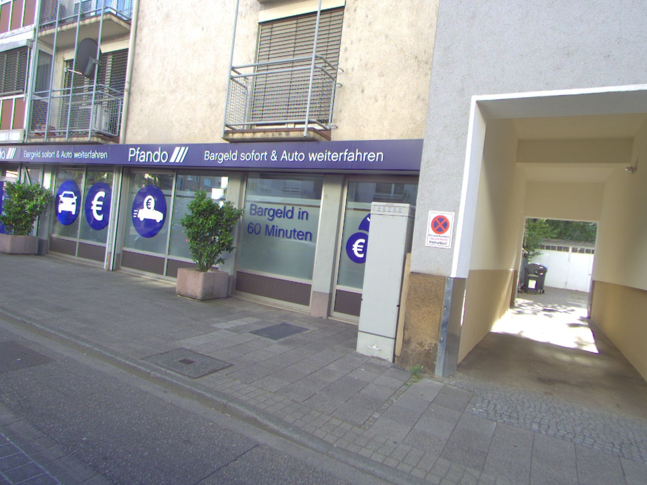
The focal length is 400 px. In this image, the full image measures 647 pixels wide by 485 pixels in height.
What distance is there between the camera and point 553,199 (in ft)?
42.6

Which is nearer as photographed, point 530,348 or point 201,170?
point 530,348

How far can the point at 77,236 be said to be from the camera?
10.8 meters

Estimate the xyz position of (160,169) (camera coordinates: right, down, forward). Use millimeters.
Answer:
(-3618, -1559, 9030)

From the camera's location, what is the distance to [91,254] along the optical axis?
34.2ft

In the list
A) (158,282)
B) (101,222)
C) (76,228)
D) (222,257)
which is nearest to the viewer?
(222,257)

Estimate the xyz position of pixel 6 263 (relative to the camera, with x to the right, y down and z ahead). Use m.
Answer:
(-7.30, 0.47, 9.39)

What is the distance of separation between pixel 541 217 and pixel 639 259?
702cm

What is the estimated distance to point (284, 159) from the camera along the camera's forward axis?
6.89 metres

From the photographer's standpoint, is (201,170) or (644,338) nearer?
(644,338)

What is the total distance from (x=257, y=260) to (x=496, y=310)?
205 inches

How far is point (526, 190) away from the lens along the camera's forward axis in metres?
13.2

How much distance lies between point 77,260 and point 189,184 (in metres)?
3.59

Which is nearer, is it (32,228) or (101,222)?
(101,222)

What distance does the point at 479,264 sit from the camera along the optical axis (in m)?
5.79

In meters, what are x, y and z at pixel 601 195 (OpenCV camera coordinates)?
(8.72, -1.43, 12.33)

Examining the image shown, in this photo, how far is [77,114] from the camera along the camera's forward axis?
9.91 metres

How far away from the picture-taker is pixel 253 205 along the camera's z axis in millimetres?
7922

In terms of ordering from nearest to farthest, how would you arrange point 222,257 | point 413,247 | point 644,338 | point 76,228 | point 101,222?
point 413,247, point 644,338, point 222,257, point 101,222, point 76,228

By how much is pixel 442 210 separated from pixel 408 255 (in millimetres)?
644

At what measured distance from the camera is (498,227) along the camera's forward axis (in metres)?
7.36

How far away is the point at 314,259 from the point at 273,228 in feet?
3.83

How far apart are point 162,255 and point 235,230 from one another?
7.47 ft
